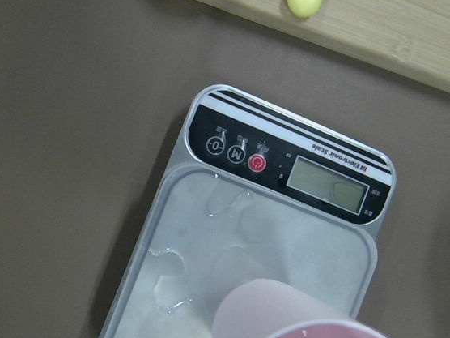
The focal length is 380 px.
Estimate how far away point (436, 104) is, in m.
0.276
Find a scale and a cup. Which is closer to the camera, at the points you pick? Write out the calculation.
Scale: pixel (269, 194), depth ≈ 22.6 cm
Cup: pixel (276, 335), depth ≈ 15.4 cm
Compare the depths: 15.4 < 22.6
Closer to the camera: cup
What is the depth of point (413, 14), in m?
0.254
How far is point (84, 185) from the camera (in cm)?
25.1
